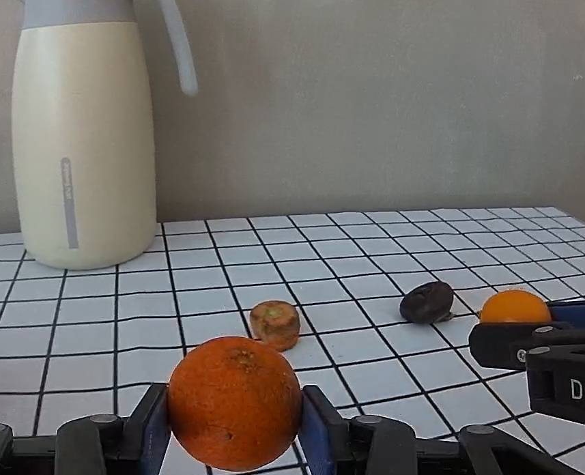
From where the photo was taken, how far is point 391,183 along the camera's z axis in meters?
0.633

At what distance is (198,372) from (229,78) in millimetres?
456

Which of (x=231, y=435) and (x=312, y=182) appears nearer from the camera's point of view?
(x=231, y=435)

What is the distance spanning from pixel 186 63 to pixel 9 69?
0.214 meters

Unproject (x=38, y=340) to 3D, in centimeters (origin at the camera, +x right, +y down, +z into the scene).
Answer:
(-17.6, 7.1, 32.0)

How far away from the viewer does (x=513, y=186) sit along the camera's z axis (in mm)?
692

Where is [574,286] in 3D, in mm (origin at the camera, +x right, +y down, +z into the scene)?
(287, 44, 460)

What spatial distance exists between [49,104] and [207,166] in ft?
0.719

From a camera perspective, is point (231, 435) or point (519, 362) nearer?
point (231, 435)

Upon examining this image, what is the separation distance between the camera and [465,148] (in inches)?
25.51

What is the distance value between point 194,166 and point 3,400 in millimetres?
351

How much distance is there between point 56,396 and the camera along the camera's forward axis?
27.1 cm

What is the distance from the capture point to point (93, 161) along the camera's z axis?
1.280 ft

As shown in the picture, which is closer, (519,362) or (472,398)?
(519,362)

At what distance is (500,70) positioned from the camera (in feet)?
2.042

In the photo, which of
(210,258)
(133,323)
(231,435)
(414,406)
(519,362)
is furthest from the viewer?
(210,258)

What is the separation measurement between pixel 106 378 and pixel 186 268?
6.34 inches

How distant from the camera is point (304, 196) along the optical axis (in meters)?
0.606

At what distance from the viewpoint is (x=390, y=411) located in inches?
11.27

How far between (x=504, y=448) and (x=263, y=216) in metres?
0.523

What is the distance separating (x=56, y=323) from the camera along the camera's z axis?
1.127ft

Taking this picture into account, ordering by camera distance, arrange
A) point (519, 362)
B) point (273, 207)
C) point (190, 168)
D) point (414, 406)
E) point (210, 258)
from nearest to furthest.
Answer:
point (519, 362) → point (414, 406) → point (210, 258) → point (190, 168) → point (273, 207)

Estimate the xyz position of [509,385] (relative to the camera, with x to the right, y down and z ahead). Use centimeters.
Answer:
(14.8, 9.6, 31.3)
